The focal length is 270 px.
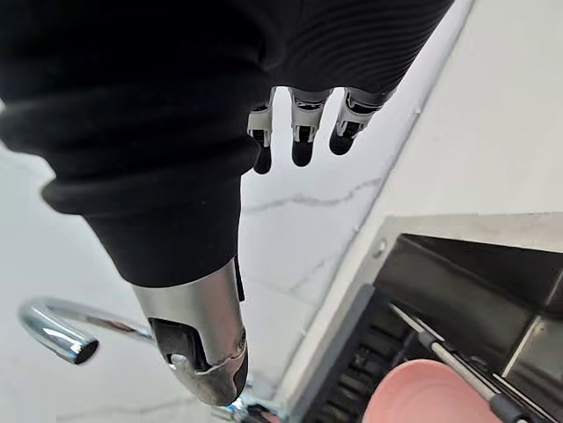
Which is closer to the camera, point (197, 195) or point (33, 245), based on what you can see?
point (197, 195)

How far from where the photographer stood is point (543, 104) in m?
0.225

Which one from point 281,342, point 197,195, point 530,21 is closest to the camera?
point 197,195

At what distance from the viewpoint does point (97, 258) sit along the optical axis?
46.6 cm

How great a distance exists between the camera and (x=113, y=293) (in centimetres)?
47.4

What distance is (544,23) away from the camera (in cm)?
25.4

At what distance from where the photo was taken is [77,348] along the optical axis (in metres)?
0.190

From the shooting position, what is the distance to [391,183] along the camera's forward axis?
1.466 feet

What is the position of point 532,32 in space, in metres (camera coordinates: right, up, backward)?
(0.264, 0.193, -0.264)

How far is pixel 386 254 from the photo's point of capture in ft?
1.069

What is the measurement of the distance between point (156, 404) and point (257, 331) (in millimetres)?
225

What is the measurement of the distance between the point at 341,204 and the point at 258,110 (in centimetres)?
38.0

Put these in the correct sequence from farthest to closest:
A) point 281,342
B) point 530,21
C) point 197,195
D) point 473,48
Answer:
point 281,342
point 473,48
point 530,21
point 197,195

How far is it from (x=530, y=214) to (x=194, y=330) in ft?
0.617

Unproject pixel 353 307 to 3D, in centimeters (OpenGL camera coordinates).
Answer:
(9.9, -10.7, -33.5)

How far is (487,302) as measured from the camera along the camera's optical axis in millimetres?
301

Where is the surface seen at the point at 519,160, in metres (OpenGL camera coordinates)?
(0.211, 0.052, -0.229)

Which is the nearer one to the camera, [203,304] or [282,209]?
[203,304]

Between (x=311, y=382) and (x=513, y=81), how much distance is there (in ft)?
1.316

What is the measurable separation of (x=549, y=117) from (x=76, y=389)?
75.0 cm

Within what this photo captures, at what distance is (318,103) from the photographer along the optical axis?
13.0cm

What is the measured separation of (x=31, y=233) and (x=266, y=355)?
0.466 metres

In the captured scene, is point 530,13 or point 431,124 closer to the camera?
point 530,13
